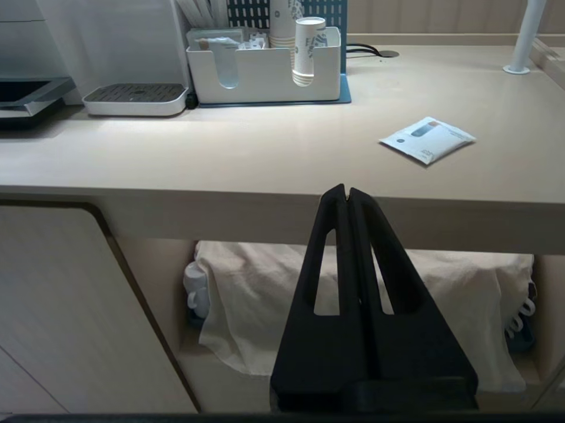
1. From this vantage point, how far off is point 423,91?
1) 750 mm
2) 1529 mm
1
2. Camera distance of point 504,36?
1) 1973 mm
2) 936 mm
2
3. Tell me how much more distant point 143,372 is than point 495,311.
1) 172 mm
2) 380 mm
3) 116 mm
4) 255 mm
1
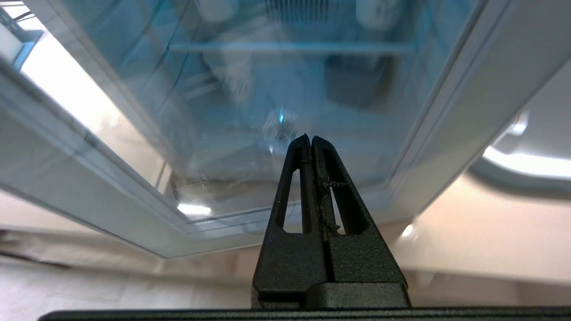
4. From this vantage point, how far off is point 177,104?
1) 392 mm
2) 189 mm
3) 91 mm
1
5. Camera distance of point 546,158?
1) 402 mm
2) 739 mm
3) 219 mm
1
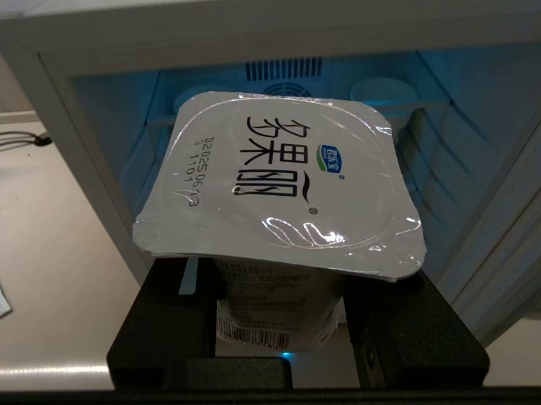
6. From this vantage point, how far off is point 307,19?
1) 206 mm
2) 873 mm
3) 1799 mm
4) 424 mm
1
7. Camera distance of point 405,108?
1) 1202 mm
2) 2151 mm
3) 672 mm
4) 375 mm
4
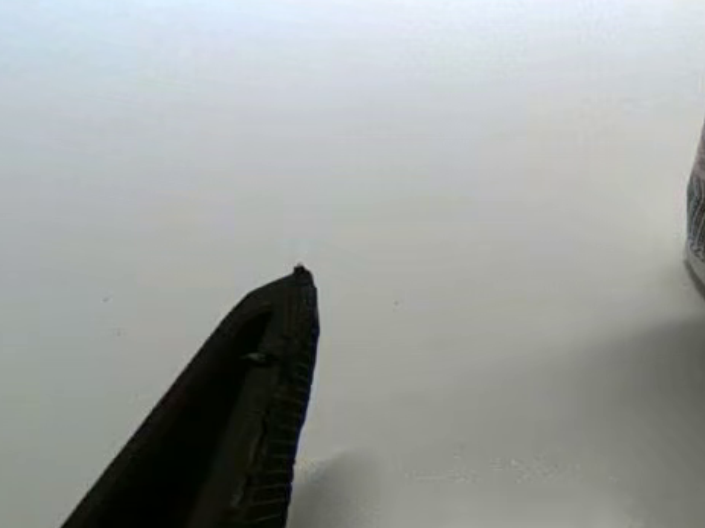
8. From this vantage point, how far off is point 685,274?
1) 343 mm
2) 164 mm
2
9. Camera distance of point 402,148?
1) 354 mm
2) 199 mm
2
